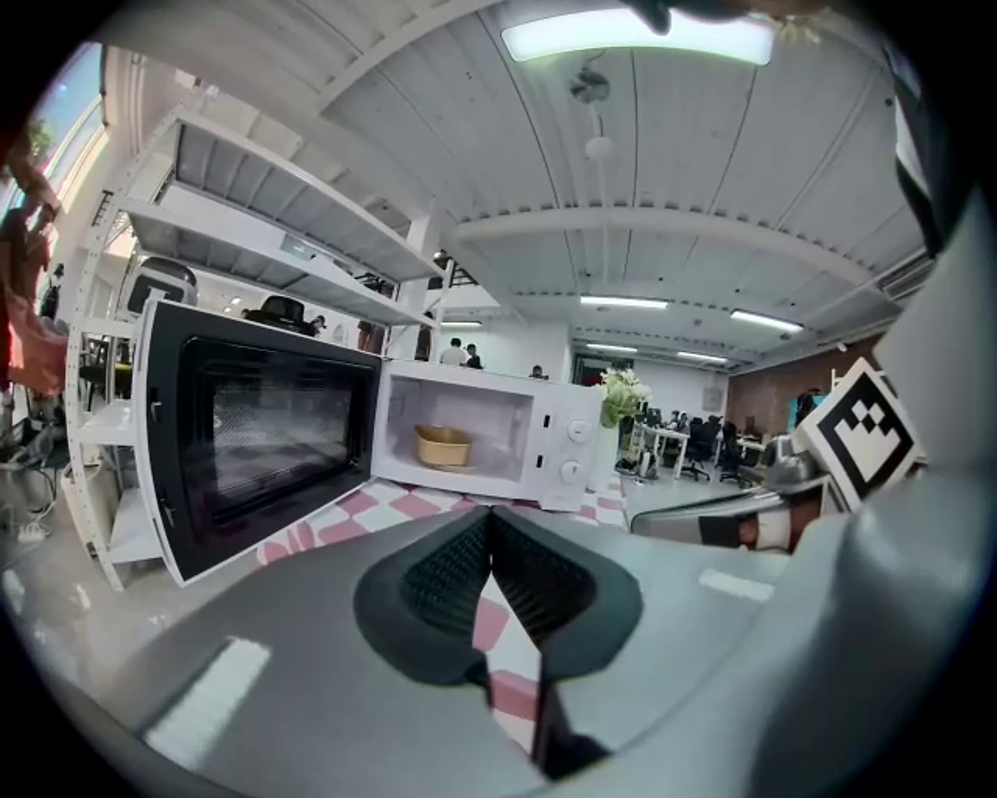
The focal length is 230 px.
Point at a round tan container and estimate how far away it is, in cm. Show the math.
Location: (443, 449)
Edge pixels: (416, 445), (471, 445)
Size in the image = 471 - 416 = 55 px
Real size ~ 11.0 cm
Distance from the camera = focal length * real size / size in the image = 230 * 11.0 / 55 = 46.0 cm
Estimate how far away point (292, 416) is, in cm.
23.7
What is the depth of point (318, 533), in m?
0.24
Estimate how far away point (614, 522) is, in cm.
40.3
